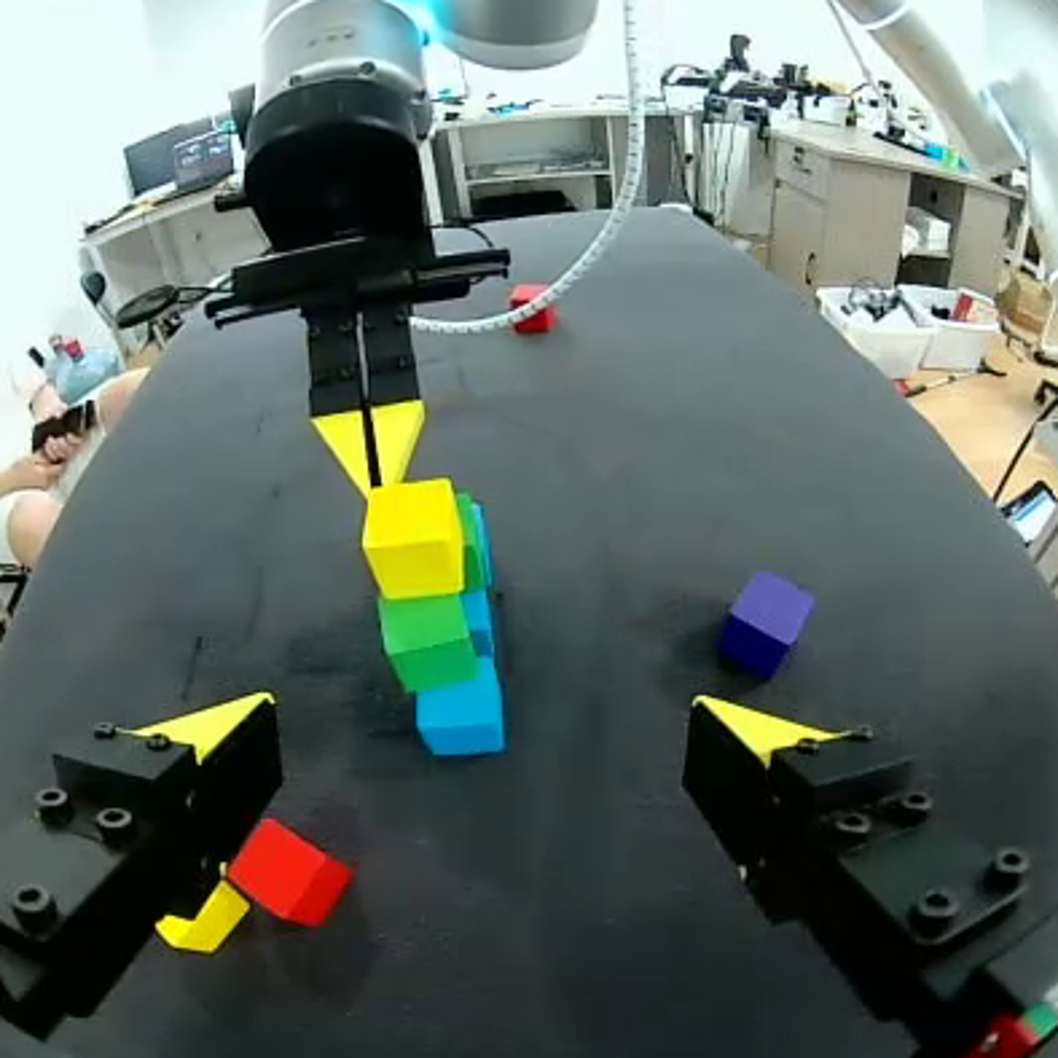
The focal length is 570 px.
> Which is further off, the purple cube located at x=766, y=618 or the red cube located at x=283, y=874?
The purple cube.
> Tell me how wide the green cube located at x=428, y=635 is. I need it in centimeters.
3.0 centimeters, roughly.
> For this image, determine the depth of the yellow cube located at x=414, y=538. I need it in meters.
It's about 0.188 meters away.
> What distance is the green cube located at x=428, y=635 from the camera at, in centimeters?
I'd say 19.4 centimeters.
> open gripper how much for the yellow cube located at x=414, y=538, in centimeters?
About 3.3 centimeters.
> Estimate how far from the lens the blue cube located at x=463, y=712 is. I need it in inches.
8.0 inches, roughly.
